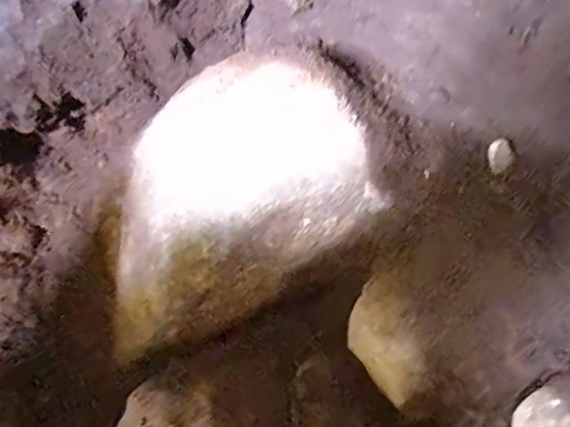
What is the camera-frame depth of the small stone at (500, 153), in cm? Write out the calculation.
Opposite edges: (501, 137), (501, 173)
Actual size parallel to the image plane ≈ 3.3 cm
Size in the image = 173 - 137 = 36 px
Focal length ≈ 520 px
Depth = focal length · actual size / size in the image = 520 · 3.3 / 36 = 47.7 cm
